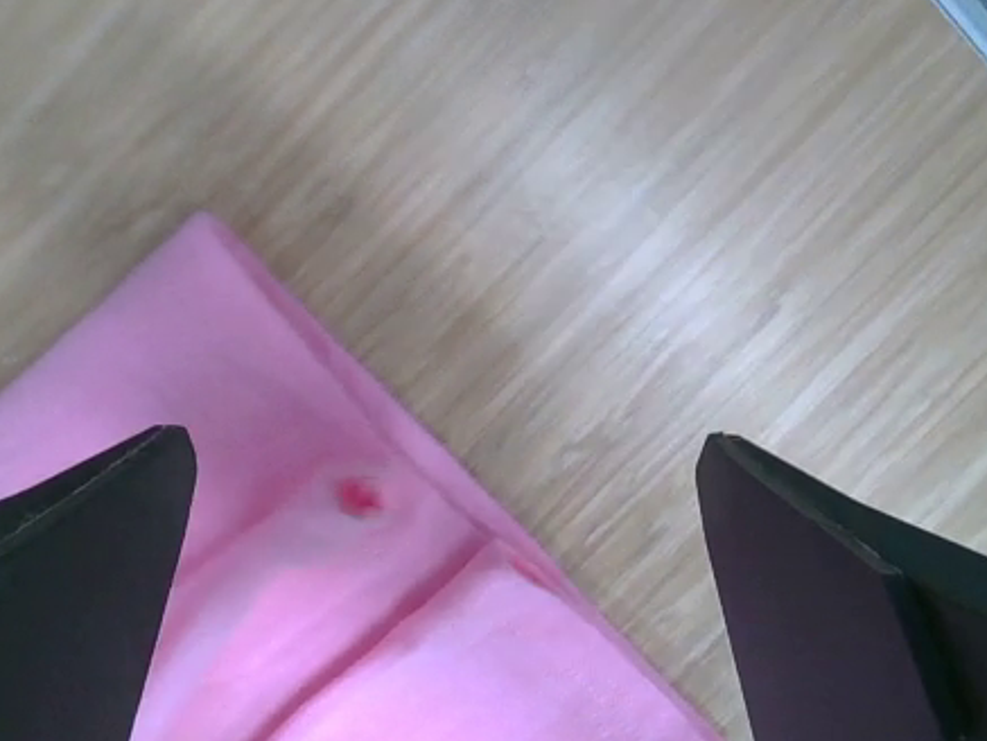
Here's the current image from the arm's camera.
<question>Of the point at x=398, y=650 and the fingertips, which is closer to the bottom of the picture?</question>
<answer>the point at x=398, y=650</answer>
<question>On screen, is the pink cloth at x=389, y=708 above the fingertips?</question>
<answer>no</answer>
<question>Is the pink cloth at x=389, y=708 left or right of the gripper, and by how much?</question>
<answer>left by 16 mm</answer>
